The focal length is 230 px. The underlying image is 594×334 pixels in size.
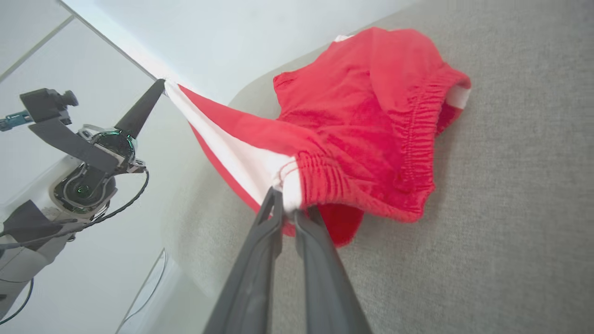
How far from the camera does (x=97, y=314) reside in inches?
35.12

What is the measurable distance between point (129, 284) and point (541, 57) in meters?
1.317

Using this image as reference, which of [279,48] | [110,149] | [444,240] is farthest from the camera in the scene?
[279,48]

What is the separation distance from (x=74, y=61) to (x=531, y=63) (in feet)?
4.161

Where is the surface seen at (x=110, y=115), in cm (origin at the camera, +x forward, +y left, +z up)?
(90.1, 75.4, 27.7)

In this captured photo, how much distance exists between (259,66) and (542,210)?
80.7cm

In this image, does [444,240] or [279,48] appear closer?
[444,240]

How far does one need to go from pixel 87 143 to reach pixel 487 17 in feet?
1.471

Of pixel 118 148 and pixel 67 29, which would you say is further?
pixel 67 29

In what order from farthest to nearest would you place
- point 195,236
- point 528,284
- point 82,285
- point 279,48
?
1. point 82,285
2. point 279,48
3. point 195,236
4. point 528,284

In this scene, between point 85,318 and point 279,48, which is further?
point 85,318

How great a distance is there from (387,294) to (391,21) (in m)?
0.402

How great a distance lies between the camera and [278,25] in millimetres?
616

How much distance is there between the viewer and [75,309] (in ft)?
2.776

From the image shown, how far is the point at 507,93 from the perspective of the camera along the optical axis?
0.538 ft

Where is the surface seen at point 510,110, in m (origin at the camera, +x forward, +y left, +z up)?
(0.157, -0.151, 0.052)

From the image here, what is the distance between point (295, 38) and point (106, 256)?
1075mm

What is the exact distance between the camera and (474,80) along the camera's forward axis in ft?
0.620

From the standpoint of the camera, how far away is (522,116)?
14.9cm

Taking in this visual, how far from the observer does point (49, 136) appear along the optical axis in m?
0.223

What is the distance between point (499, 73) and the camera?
0.178 m

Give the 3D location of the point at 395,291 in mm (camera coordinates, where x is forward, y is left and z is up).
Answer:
(148, -64, -71)

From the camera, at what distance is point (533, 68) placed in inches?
6.35
